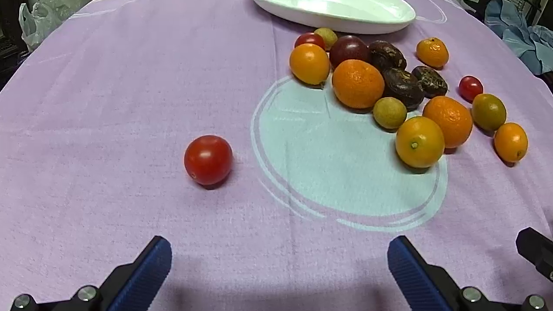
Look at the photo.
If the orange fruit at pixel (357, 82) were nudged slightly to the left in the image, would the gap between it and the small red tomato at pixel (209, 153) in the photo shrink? yes
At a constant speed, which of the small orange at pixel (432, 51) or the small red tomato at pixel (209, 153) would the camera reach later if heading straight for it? the small orange
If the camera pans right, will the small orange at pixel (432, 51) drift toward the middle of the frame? yes
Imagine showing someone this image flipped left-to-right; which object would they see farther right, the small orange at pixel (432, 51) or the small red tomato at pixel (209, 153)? the small red tomato
